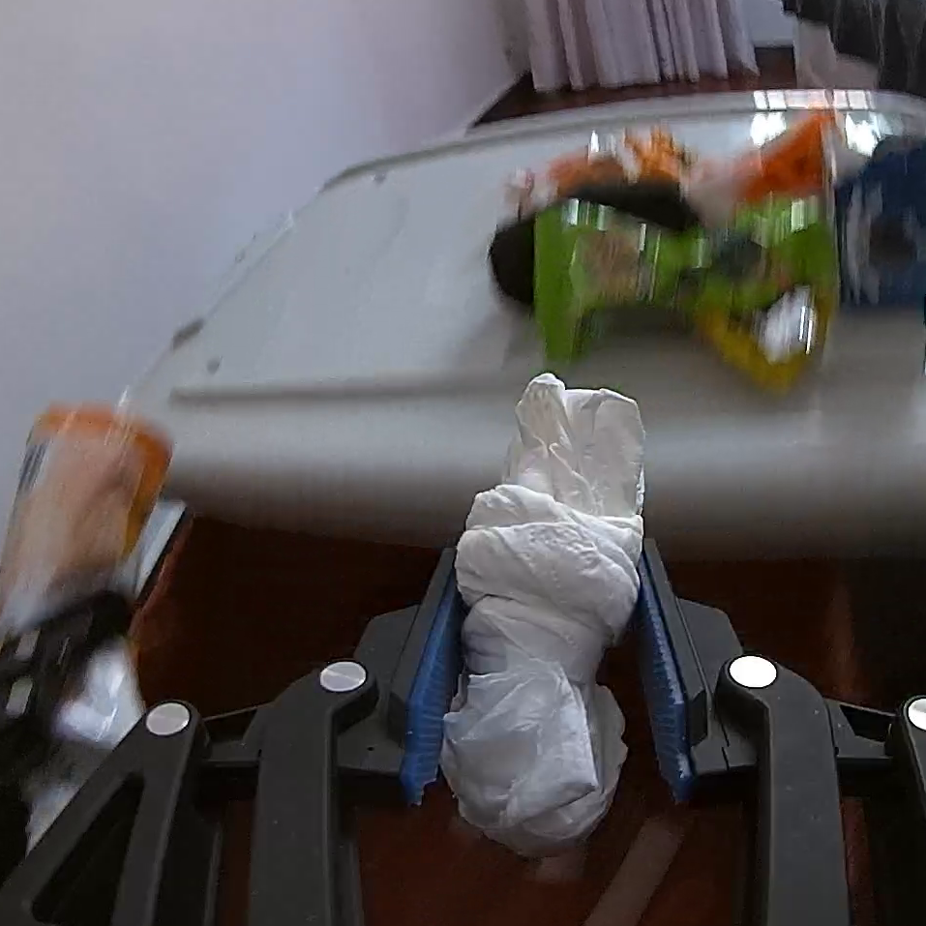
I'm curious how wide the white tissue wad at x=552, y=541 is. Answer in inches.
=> The width of the white tissue wad at x=552, y=541 is 1.0 inches.
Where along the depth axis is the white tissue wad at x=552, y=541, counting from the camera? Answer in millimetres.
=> In this image, the depth of the white tissue wad at x=552, y=541 is roughly 100 millimetres.
